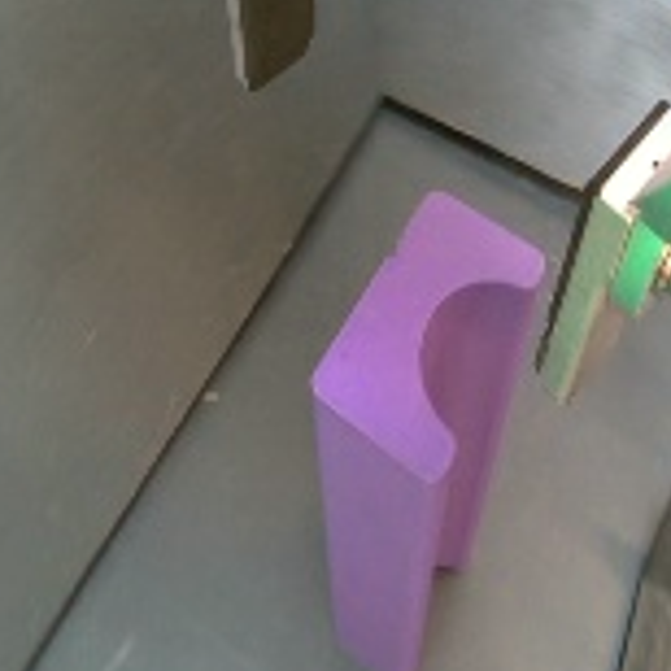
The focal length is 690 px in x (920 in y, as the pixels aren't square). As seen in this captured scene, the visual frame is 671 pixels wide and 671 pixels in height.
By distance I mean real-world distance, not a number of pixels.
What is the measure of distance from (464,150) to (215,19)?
0.506 feet

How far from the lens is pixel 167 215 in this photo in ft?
1.05

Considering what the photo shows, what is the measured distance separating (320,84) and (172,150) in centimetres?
9.8

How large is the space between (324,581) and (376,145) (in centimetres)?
20.2

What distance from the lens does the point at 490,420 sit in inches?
8.48

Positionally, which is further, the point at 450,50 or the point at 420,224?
the point at 450,50

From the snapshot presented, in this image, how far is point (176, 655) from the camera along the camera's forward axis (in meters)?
0.28

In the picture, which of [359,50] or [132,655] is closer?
[132,655]

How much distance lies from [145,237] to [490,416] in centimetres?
17.6

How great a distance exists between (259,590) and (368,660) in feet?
0.18

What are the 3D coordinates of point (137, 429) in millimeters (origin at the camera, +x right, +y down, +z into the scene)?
(-88, 31, 307)

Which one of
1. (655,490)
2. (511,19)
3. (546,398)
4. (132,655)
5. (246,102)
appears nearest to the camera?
(132,655)

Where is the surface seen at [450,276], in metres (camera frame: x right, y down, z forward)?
(0.030, -0.011, 0.173)

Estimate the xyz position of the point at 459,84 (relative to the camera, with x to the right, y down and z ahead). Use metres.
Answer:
(0.073, -0.110, 0.395)

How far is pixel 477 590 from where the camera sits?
0.29m

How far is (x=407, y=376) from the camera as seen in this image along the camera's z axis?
0.527ft

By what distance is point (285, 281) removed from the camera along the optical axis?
365 millimetres

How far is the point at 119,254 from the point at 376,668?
0.17 metres

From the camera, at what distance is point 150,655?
283mm

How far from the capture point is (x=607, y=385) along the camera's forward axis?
1.083 feet

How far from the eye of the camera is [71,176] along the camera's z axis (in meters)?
0.29

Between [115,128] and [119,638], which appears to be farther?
[115,128]

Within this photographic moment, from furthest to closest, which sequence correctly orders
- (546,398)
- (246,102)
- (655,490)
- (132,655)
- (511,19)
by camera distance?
1. (511,19)
2. (246,102)
3. (546,398)
4. (655,490)
5. (132,655)
